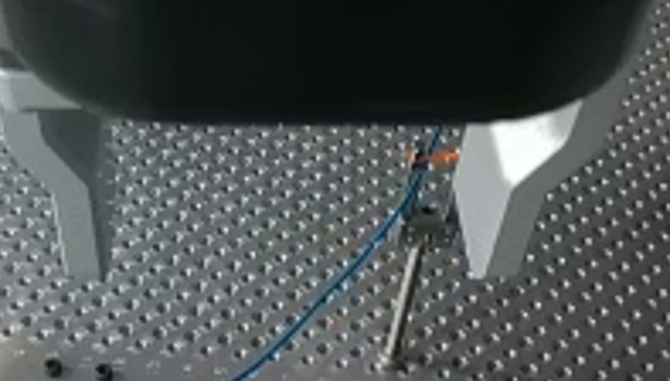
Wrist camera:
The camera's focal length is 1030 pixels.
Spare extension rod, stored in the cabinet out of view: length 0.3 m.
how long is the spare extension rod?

0.3 m

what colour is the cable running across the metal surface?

The cable is blue.

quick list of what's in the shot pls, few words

gripper fingers, dark rounded housing, perforated metal surface, cable, metal rod, small black parts

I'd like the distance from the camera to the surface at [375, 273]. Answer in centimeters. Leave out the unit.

66.8

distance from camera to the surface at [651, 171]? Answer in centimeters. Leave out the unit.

76.8

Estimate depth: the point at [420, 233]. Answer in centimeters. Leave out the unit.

53.6

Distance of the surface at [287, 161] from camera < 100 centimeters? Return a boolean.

True

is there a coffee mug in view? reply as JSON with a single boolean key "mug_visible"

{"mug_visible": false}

